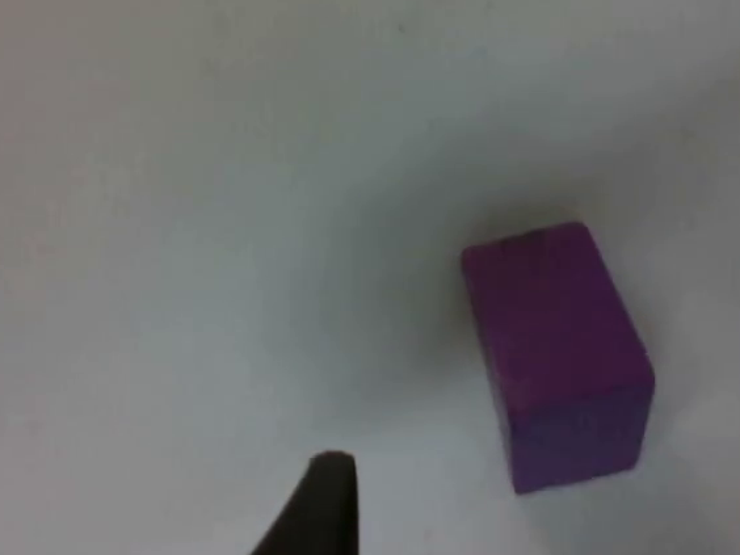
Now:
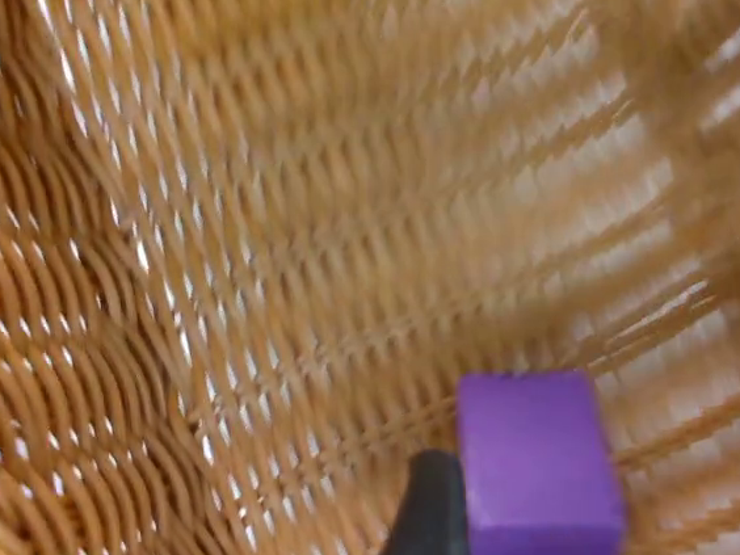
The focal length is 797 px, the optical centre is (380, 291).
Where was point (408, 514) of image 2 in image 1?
on the gripper
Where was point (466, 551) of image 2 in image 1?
on the gripper
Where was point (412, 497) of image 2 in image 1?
on the gripper
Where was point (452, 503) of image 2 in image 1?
on the gripper
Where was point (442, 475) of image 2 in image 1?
on the gripper
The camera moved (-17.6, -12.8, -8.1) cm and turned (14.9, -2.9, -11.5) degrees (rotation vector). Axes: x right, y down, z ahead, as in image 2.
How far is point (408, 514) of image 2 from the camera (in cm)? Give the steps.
Same point in image 1: it moves with the camera, so can't triangulate
Depth ≈ 9.5 cm
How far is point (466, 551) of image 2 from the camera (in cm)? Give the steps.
Same point in image 1: it moves with the camera, so can't triangulate
Depth ≈ 8.8 cm
